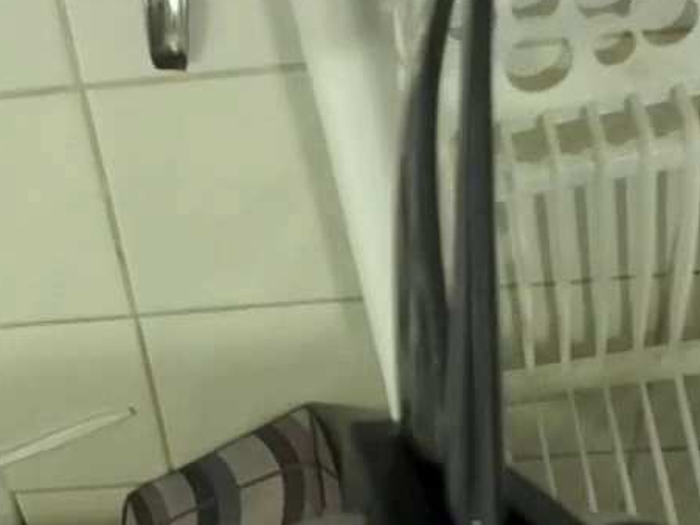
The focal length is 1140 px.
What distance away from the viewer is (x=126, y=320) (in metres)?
0.491

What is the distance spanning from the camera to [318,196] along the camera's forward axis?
17.90 inches

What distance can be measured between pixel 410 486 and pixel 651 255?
334 mm

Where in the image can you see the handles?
[480,239]

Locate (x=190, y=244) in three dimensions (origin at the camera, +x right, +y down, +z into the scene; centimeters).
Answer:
(-6.6, -0.7, 46.5)

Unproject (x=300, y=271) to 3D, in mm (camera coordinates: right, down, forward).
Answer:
(-21, 4, 478)

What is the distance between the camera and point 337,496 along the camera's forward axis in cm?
48.8

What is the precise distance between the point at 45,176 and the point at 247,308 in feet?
0.344

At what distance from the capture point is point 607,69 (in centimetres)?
41.5

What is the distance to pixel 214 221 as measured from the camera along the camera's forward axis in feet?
1.506

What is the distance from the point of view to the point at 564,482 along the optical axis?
567 mm

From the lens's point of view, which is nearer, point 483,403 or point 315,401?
point 483,403

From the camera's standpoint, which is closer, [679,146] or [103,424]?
[679,146]

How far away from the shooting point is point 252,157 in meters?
0.441

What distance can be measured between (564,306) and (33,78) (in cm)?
23.1

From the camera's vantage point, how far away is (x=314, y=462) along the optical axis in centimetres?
50.6

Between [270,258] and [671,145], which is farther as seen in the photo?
[270,258]

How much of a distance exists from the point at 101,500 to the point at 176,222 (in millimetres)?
187
